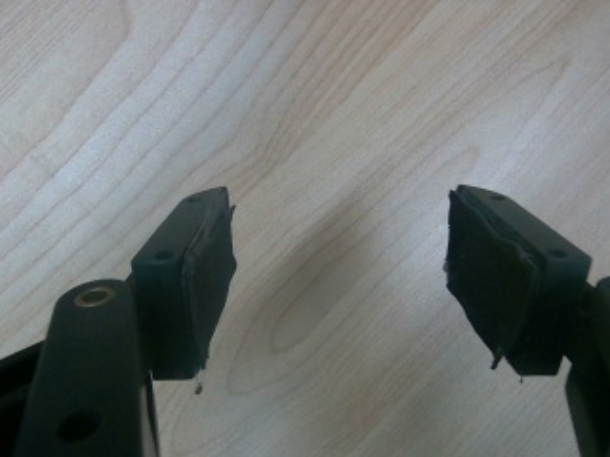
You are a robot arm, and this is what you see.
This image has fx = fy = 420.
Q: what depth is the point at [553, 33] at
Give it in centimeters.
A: 15.5 centimeters, roughly.
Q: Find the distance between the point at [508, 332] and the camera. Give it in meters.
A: 0.082 meters or so.
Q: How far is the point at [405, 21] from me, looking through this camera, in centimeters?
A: Around 15.3 centimeters.
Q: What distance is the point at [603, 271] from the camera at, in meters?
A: Around 0.156 meters.
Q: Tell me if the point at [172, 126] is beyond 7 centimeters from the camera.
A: Yes.
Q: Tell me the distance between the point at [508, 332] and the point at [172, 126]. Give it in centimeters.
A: The distance is about 12.7 centimeters.
